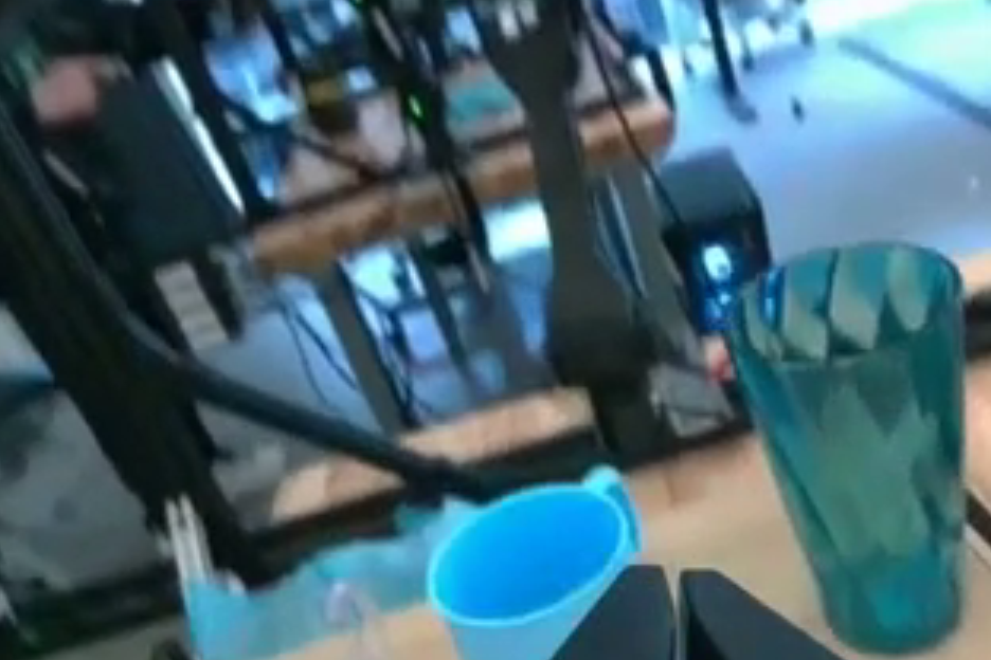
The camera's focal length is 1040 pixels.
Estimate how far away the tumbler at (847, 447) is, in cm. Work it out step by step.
Physical size: about 7.4 cm
Edge pixels: (763, 447), (964, 447)
Apparent size = 964 - 763 = 201 px
Distance = focal length * physical size / apparent size = 1040 * 7.4 / 201 = 38.3 cm
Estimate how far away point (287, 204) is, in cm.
193.6
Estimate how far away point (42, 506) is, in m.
2.777
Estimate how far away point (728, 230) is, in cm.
231.8
